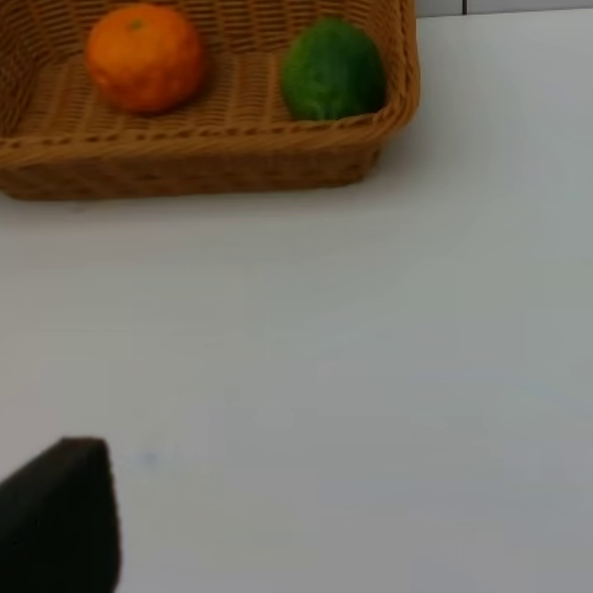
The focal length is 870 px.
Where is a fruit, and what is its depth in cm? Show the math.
Location: (144, 52)
Edge pixels: (92, 76), (200, 40)
Size in pixels = √((200 − 92)² + (76 − 40)²) = 114 px
Real size ≈ 7.1 cm
Depth = focal length × real size ÷ size in pixels = 870 × 7.1 ÷ 114 = 54.2 cm
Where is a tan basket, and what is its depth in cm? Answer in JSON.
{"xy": [176, 154], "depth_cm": 47.6}
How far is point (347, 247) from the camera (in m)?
0.507
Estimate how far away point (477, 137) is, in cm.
57.2
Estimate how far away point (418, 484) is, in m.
0.399
